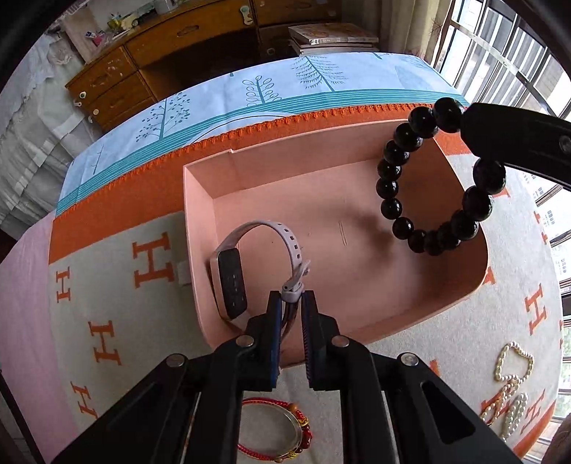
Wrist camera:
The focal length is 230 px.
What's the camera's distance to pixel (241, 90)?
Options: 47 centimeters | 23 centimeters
23 centimeters

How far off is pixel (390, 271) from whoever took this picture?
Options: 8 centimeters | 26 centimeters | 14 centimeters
14 centimeters

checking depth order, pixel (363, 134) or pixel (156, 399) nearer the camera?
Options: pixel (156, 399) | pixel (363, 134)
pixel (156, 399)

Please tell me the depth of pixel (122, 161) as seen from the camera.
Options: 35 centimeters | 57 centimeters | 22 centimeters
22 centimeters

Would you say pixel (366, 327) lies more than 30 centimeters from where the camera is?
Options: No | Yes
No

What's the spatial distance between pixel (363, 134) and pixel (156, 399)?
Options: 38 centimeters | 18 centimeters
18 centimeters

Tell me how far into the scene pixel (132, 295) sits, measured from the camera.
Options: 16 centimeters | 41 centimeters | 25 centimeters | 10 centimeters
16 centimeters

